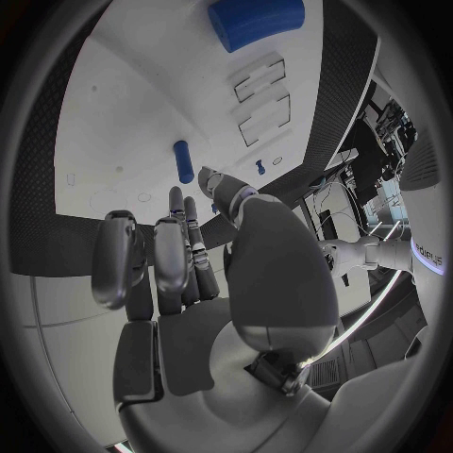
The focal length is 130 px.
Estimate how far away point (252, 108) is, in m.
0.115
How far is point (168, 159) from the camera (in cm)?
14.9
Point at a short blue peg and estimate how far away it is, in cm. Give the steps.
Location: (183, 160)
Opposite edges: (179, 140), (188, 183)
Size in pixels = sqrt((188 - 179)**2 + (183 - 140)**2) = 44 px
True size ~ 4.5 cm
Distance from the camera = focal length * true size / size in pixels = 130 * 4.5 / 44 = 13.3 cm
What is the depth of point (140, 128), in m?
0.098
